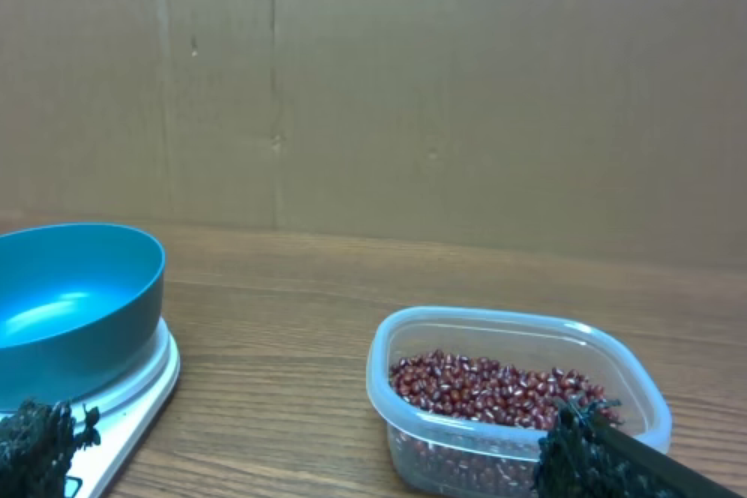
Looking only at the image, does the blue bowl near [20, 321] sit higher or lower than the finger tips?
higher

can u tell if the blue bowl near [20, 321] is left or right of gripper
left

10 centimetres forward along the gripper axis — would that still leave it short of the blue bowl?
yes

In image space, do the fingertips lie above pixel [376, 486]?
yes

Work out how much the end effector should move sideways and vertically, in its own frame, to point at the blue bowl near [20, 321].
23.0 centimetres to the left and 13.4 centimetres down

